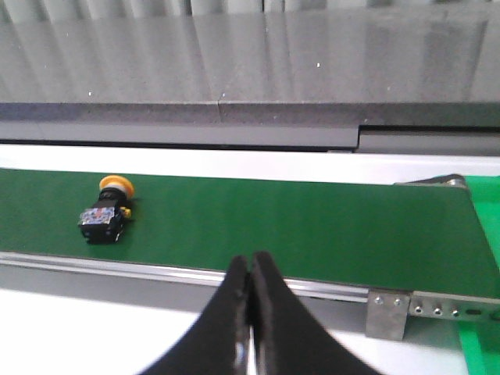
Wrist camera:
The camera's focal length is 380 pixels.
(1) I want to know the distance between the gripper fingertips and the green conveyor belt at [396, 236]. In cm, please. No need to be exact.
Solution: 30 cm in a straight line.
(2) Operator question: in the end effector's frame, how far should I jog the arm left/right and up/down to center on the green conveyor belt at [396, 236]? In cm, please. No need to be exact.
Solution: It's 14 cm to the right and 12 cm down.
